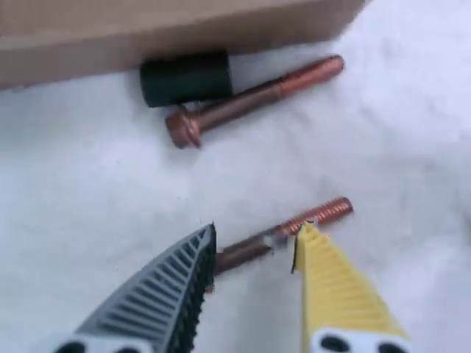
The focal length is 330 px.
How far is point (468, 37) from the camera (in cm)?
20.8
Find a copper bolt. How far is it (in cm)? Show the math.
Position in the image: (187, 125)
Opposite edges: (170, 134), (333, 77)
Apparent span = sqrt((333 - 170)^2 + (134 - 77)^2) = 173 px
Real span: about 9.1 cm
Distance = focal length * real span / apparent span = 330 * 9.1 / 173 = 17.4 cm
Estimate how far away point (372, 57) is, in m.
0.190
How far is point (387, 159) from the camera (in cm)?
19.1
